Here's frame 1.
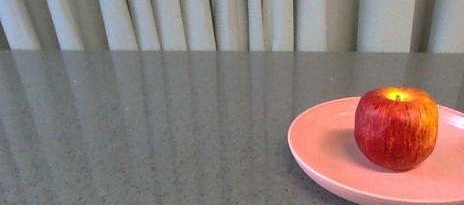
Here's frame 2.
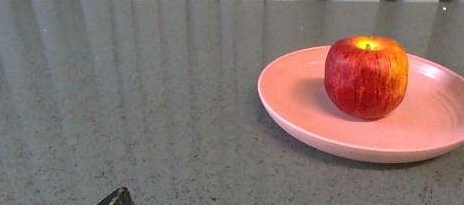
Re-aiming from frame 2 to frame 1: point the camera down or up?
Up

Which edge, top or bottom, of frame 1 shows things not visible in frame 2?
Top

